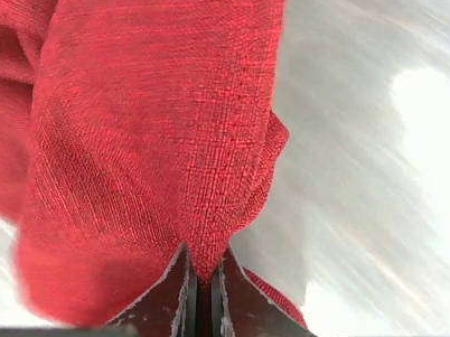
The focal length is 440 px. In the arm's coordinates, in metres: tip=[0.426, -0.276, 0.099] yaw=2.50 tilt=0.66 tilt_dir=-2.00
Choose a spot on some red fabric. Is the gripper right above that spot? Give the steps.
Red fabric: pixel (72, 74)
Going straight down, the gripper lands at: (231, 199)
Gap right in the image ≈ -0.058 m
Gap up in the image ≈ 0.059 m
Image right, in the arm's axes = (cos(yaw), sin(yaw)) = (cos(2.50), sin(2.50)) = (-0.801, 0.598)
Image up, in the arm's axes = (-sin(yaw), cos(yaw)) = (-0.598, -0.801)
Move = gap right * image right + gap up * image up = -0.058 * (-0.801, 0.598) + 0.059 * (-0.598, -0.801) = (0.011, -0.082) m
Goal = tip + move = (0.426, -0.276) + (0.011, -0.082) = (0.437, -0.358) m
Length of the move = sqrt(0.011^2 + (-0.082)^2) = 0.083 m
Lined up (within 0.02 m)? 0.083 >= 0.02, so no
